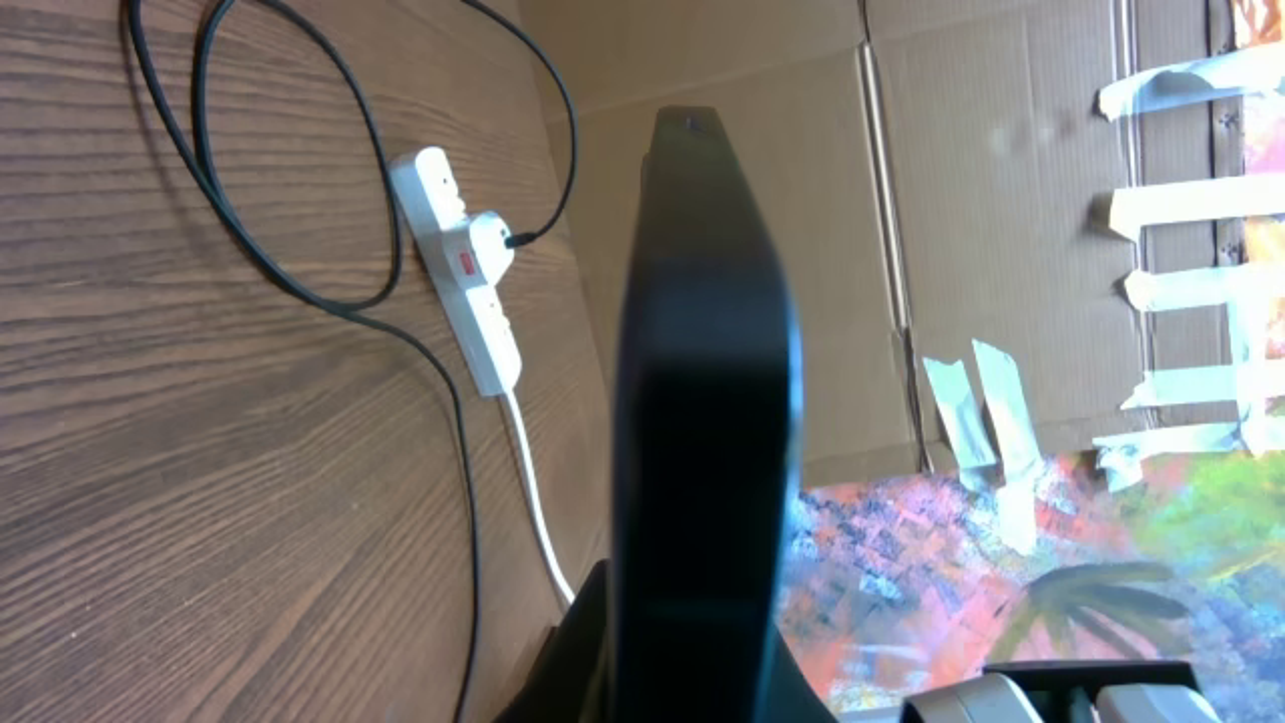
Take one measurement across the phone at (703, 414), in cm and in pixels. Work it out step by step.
True size ~ 1.3 cm
Edge pixels: (615, 414), (796, 414)
Size in pixels = 796 - 615 = 181 px
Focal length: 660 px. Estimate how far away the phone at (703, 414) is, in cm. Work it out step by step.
Depth = focal length * true size / size in pixels = 660 * 1.3 / 181 = 4.7 cm
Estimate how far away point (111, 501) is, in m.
0.240
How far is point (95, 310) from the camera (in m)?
0.247
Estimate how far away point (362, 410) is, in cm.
39.7
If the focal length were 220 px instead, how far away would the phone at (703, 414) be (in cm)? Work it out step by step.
Depth = focal length * true size / size in pixels = 220 * 1.3 / 181 = 1.6 cm
